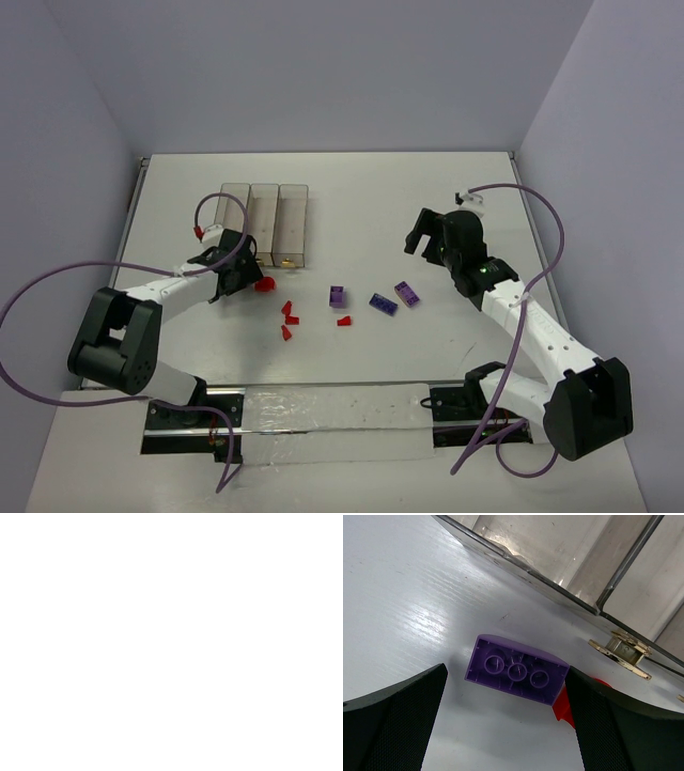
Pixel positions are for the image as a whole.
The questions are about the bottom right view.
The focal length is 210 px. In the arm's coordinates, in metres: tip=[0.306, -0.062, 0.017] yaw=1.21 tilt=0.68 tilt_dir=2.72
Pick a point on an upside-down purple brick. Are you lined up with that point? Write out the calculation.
Upside-down purple brick: pixel (516, 675)
Where the gripper would land if it went straight down: (504, 669)
Error right in the picture ≈ 0.008 m
Error up in the picture ≈ 0.000 m
Picture right, in the arm's axes = (cos(yaw), sin(yaw)) = (cos(1.21), sin(1.21)) = (0.353, 0.936)
Picture up, in the arm's axes = (-sin(yaw), cos(yaw)) = (-0.936, 0.353)
Move = error right × picture right + error up × picture up = 0.008 × (0.353, 0.936) + 0.000 × (-0.936, 0.353) = (0.003, 0.007) m
Target = tip + move = (0.306, -0.062) + (0.003, 0.007) = (0.309, -0.055) m
Distance to move = √(0.003² + 0.007²) = 0.008 m
Lined up (within 0.02 m)? 0.008 < 0.02, so yes
